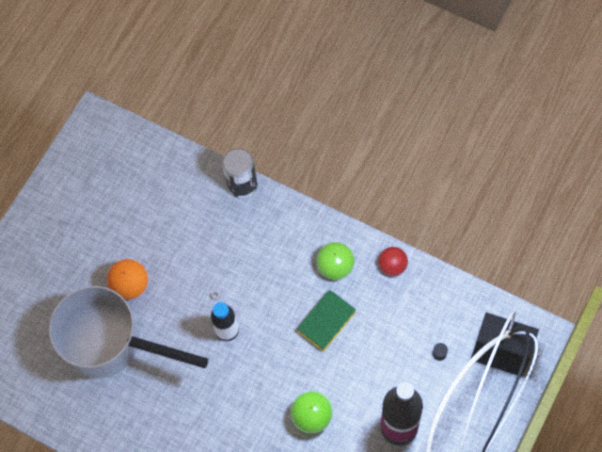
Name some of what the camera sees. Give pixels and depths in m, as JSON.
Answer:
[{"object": "bottle", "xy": [224, 322], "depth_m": 2.496}]

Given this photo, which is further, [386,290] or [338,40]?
[338,40]

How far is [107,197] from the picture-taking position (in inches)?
107.37

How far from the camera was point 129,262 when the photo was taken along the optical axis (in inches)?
102.20

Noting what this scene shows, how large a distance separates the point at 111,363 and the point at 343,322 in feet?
1.564

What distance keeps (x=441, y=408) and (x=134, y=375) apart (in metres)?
0.664

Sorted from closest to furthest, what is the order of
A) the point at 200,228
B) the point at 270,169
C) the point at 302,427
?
the point at 302,427, the point at 200,228, the point at 270,169

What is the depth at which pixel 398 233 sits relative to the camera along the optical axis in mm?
3450

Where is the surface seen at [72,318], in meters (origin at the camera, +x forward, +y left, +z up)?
(2.625, 0.476, -0.193)

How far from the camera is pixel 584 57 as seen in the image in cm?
362.4

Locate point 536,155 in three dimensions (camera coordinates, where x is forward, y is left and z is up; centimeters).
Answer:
(351.8, -65.9, 19.6)

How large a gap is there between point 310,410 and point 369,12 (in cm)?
159.9

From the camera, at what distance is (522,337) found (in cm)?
243.0

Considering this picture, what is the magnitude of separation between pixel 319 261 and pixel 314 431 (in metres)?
0.353

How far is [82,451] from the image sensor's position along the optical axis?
8.289ft

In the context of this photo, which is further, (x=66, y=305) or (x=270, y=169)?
(x=270, y=169)

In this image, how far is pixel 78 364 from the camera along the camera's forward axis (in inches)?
98.19

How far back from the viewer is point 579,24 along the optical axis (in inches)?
144.24
